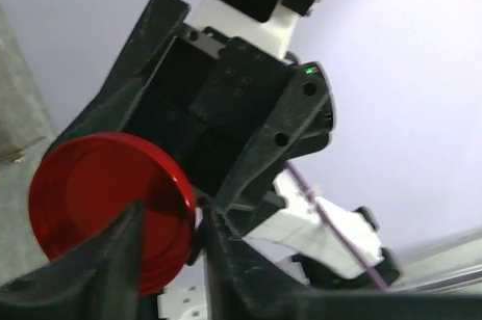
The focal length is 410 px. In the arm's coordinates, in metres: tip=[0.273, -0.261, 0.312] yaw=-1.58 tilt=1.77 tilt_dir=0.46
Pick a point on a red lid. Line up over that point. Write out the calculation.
Red lid: at (89, 179)
Where the gripper would land: (173, 212)
Offset right in the image ~ -0.021 m
Offset up in the image ~ 0.010 m
Image right, in the arm's axes = (cos(yaw), sin(yaw)) = (cos(-1.58), sin(-1.58)) = (-0.009, -1.000)
Image up, in the arm's axes = (-sin(yaw), cos(yaw)) = (1.000, -0.009)
Move = offset right * image right + offset up * image up = -0.021 * (-0.009, -1.000) + 0.010 * (1.000, -0.009) = (0.010, 0.021) m
New position = tip + move = (0.273, -0.261) + (0.010, 0.021) = (0.283, -0.240) m
Distance to move = sqrt(0.010**2 + 0.021**2) = 0.023 m
Lined up before the move (within 0.02 m)? 0.023 >= 0.02, so no
